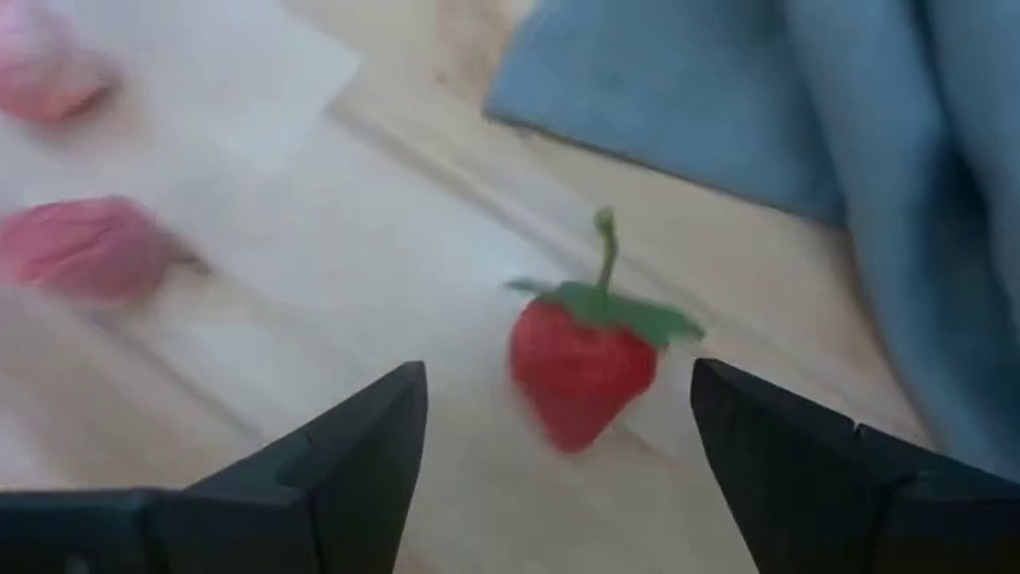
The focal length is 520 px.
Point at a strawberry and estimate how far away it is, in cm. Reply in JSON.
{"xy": [590, 335], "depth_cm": 11.6}
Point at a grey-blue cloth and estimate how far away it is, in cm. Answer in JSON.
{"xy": [831, 106], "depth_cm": 11.8}
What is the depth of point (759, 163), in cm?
13.2
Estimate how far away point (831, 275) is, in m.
0.128
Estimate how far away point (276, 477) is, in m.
0.060
